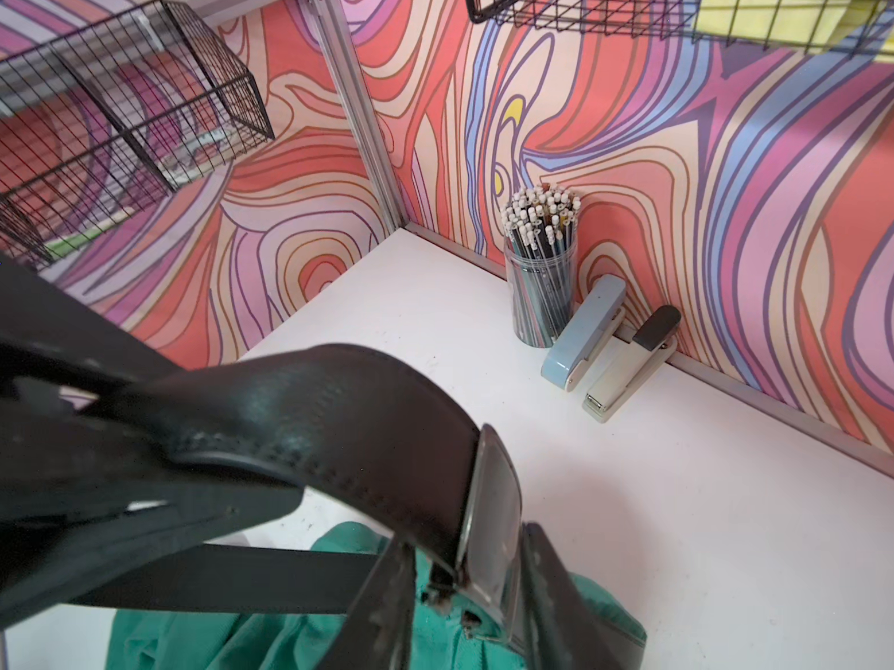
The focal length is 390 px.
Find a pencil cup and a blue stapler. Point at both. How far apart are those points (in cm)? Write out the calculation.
Pencil cup: pixel (541, 279), depth: about 44.7 cm
Blue stapler: pixel (579, 343), depth: about 46.9 cm
Gap across the image: about 8.7 cm
Depth gap = 46.9 - 44.7 = 2.2 cm
Distance = sqrt(gap across the image^2 + depth gap^2) = sqrt(8.7^2 + 2.2^2) = 9.0 cm
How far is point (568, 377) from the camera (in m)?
0.463
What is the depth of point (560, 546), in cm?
38.6
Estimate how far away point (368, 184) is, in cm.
72.0
